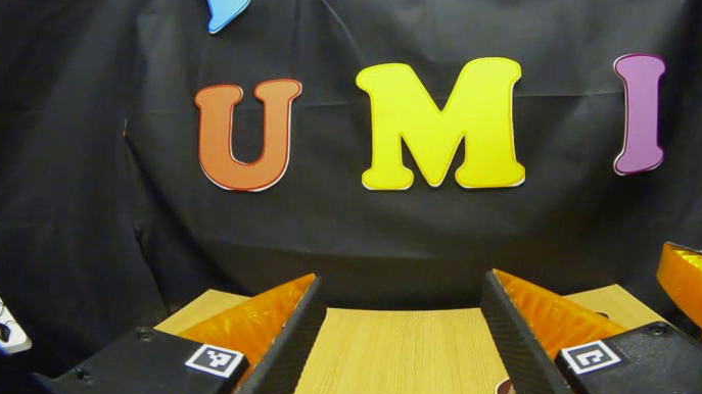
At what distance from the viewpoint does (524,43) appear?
37.3 cm

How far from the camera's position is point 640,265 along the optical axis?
0.396 meters

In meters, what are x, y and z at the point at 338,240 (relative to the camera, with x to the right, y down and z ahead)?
(-0.021, 0.080, 0.524)

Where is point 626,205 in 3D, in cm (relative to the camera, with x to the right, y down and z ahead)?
(42.2, 3.7, 37.7)

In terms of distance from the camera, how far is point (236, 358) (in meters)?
0.082

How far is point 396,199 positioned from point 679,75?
52.3cm

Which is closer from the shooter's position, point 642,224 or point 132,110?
point 642,224

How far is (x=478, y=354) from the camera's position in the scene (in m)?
0.375

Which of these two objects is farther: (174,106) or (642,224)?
(174,106)

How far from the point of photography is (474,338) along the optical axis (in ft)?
1.378

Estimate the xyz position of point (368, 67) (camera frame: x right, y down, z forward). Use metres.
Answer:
(0.021, -0.214, 0.444)

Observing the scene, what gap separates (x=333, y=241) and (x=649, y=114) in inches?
21.76

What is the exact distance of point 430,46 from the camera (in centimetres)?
41.1

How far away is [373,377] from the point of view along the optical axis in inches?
13.06

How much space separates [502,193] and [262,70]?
1.432 feet

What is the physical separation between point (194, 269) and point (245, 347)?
610 mm

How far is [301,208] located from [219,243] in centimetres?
19.8

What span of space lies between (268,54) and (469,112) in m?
0.340

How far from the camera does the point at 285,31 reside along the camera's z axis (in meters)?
0.462

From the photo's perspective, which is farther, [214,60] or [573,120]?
[214,60]

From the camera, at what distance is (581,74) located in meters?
0.350
